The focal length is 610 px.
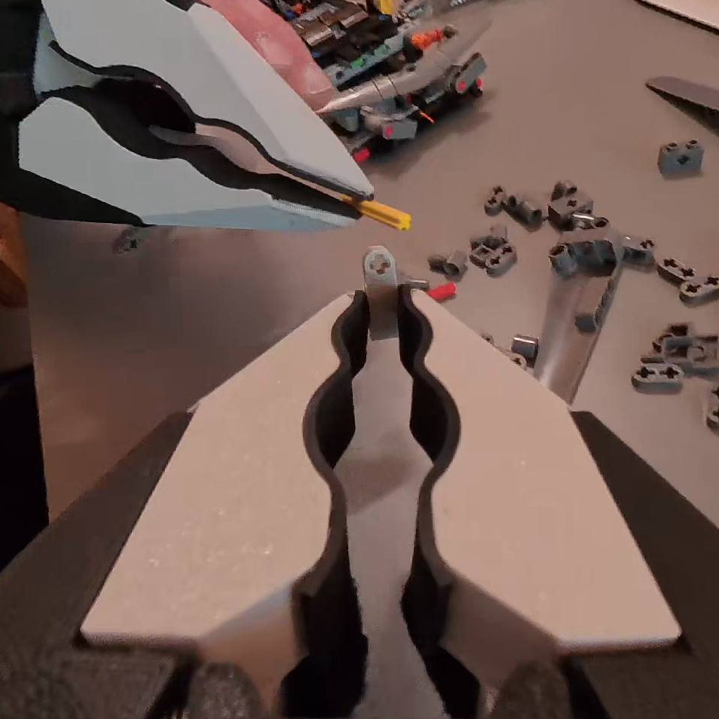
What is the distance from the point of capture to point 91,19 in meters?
0.16

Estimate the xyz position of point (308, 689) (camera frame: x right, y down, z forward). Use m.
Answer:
(-0.014, 0.090, 0.168)

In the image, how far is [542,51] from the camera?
348 mm

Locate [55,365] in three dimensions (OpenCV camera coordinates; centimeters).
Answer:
(-13.7, 0.2, 27.9)

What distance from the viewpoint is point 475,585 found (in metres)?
0.07

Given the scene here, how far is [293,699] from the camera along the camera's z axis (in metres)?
0.17

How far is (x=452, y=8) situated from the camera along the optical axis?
1.339 feet

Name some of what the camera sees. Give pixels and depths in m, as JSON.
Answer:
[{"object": "part-built model", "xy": [365, 53], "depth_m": 0.330}, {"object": "yellow rod", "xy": [386, 215], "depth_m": 0.166}]

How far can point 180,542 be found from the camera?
0.07 metres

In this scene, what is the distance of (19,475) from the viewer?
0.34m

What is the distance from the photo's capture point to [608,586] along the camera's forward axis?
6.8 centimetres
